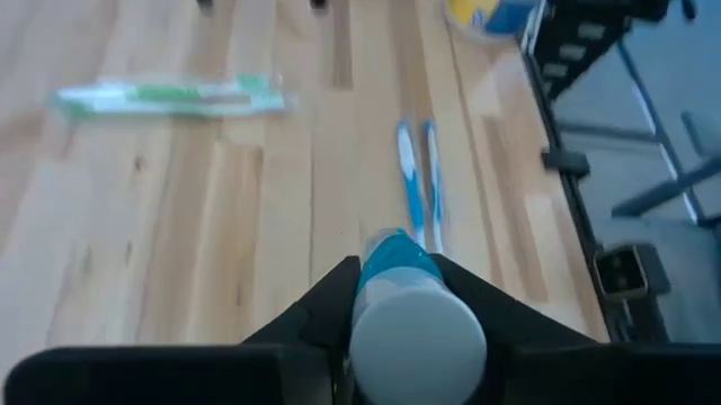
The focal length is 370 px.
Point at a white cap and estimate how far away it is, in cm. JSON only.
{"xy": [417, 338], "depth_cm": 6.1}
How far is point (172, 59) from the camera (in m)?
0.360
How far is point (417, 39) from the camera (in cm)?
45.1
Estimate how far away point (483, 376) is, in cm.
6.5
